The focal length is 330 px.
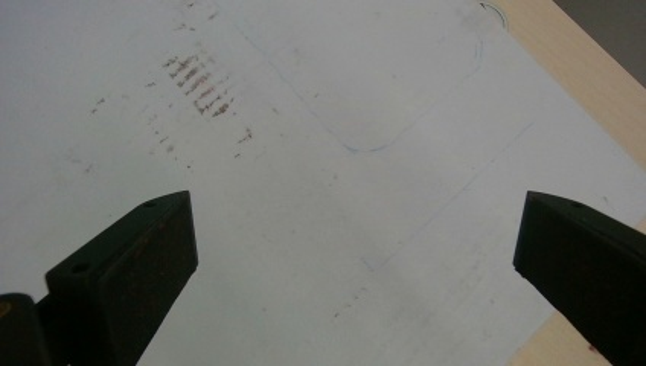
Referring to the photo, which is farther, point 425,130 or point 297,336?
point 425,130

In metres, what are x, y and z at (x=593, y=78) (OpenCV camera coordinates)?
(0.274, -0.105, 0.333)

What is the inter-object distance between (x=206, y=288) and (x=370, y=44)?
260 millimetres

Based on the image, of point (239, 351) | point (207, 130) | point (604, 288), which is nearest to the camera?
point (604, 288)

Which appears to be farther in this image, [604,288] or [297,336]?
[297,336]

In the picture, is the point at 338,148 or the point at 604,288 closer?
the point at 604,288

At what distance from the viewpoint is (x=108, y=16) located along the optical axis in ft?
0.996

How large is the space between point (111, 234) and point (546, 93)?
36.8 centimetres

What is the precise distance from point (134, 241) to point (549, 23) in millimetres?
428

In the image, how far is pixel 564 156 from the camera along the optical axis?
11.86 inches

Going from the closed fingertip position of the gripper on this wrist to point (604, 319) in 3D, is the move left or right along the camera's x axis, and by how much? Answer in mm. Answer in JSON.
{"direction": "right", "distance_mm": 50}

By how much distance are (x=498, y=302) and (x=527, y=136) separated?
15.1 centimetres

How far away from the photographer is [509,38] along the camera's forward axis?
32.3cm

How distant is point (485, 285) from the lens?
27.3cm

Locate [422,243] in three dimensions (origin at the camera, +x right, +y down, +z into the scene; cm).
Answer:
(8.4, 5.1, 27.8)

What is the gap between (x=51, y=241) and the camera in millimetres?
262

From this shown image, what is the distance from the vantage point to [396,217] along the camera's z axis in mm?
281

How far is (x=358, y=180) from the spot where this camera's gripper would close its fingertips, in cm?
17.5

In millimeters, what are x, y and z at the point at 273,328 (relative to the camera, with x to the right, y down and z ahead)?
(-38, 114, 258)

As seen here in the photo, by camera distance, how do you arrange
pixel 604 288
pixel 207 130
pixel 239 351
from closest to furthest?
1. pixel 604 288
2. pixel 239 351
3. pixel 207 130

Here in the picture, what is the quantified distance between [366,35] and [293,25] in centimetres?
7.0

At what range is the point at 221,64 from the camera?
0.983ft

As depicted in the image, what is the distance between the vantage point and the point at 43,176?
0.892 feet

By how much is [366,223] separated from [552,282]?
19.7 cm

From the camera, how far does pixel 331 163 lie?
28.7cm

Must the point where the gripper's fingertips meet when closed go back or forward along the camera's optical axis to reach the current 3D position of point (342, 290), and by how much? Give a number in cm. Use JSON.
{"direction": "forward", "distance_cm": 15.4}

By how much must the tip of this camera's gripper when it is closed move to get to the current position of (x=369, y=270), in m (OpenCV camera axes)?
(0.029, 0.065, 0.158)
